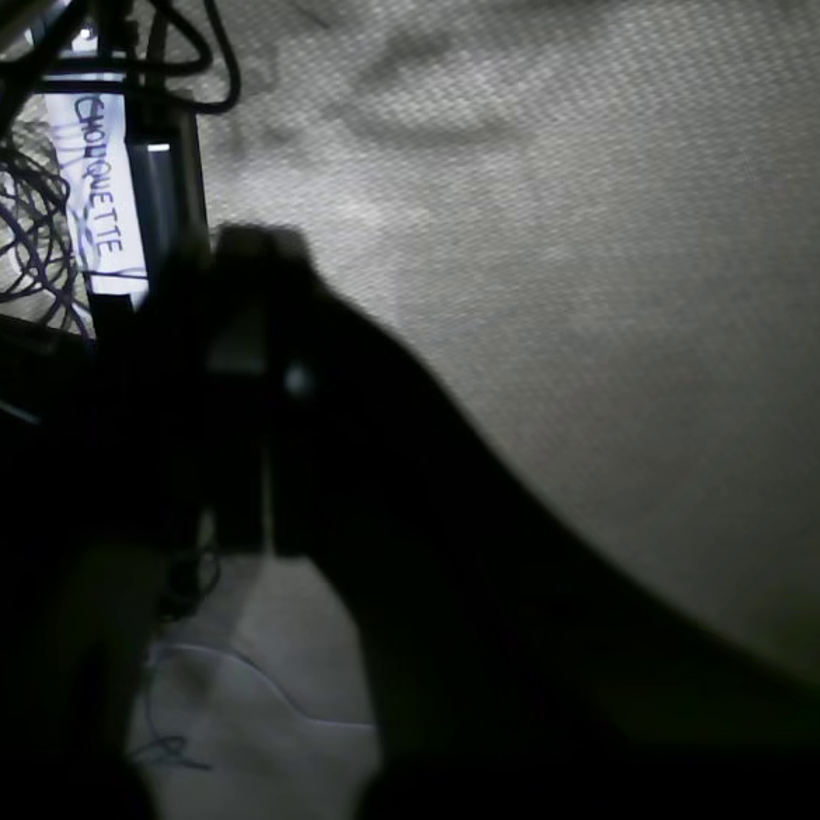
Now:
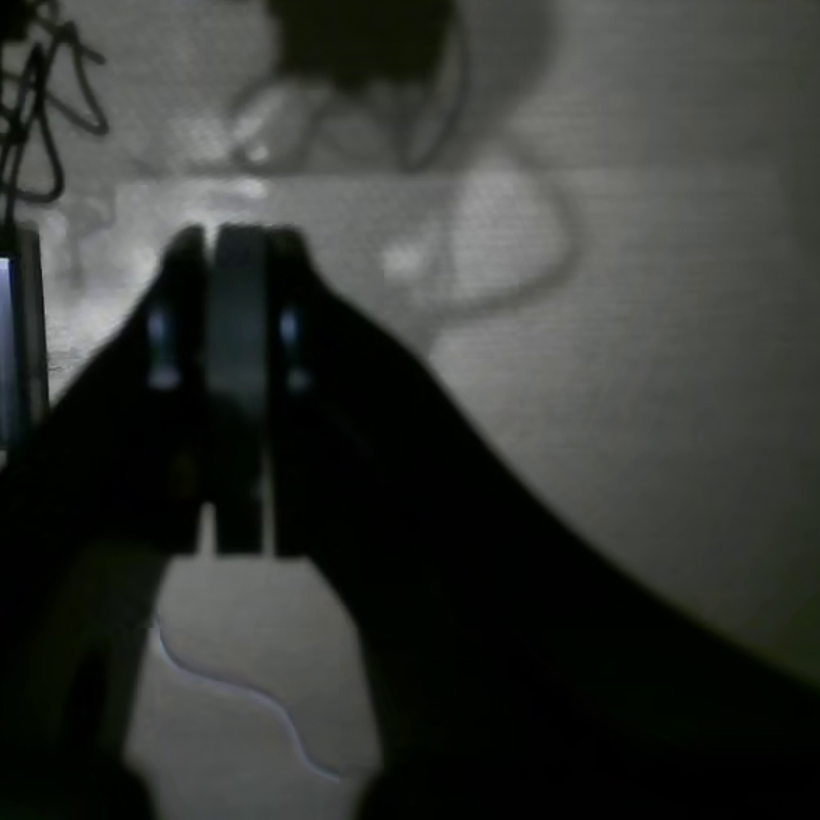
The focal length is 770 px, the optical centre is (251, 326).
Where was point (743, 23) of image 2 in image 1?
out of view
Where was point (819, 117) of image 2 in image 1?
out of view
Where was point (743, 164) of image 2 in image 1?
out of view
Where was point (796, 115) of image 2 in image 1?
out of view
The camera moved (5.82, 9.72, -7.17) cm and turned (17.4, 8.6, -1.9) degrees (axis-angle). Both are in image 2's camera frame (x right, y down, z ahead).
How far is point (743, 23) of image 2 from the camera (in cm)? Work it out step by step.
Same point in image 1: out of view, so can't triangulate
Depth ≈ 39.0 cm
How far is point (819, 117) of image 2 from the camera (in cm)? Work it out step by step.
Same point in image 1: out of view, so can't triangulate
Depth ≈ 40.7 cm
